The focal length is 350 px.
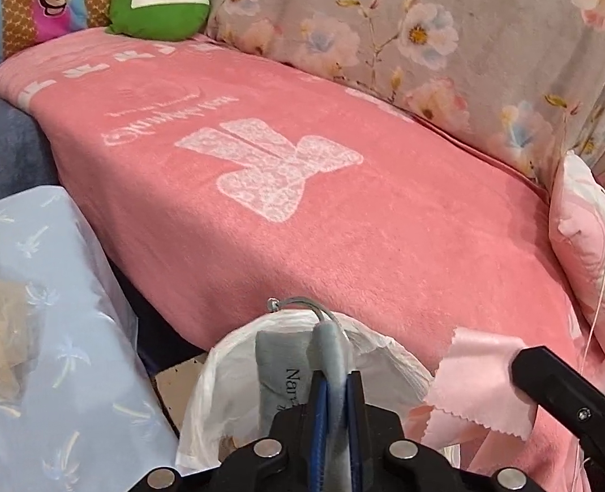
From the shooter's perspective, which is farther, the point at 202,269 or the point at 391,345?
the point at 202,269

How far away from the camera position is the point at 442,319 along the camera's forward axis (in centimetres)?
36.4

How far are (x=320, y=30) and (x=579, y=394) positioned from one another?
1013 mm

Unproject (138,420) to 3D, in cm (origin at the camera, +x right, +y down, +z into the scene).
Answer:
(-14.0, 13.7, 23.7)

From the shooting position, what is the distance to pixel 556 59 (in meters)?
0.57

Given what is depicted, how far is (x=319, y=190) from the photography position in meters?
0.48

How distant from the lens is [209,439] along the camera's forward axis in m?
0.24

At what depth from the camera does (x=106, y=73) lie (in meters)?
0.62

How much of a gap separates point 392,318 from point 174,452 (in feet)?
0.81

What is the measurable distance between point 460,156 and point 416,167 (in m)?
0.22

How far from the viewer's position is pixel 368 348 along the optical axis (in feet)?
1.15

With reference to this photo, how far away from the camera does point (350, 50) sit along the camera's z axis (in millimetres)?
846

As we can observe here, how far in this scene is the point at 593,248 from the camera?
0.44 m

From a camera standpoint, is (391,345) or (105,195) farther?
(105,195)

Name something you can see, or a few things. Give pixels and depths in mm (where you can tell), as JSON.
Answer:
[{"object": "grey-blue cloth", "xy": [333, 370]}, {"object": "blue worktop", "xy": [50, 432]}, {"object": "bin", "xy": [390, 359], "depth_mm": 345}]

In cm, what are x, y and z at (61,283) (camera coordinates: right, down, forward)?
(-26.0, 3.0, 30.8)

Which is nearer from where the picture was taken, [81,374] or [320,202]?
[81,374]
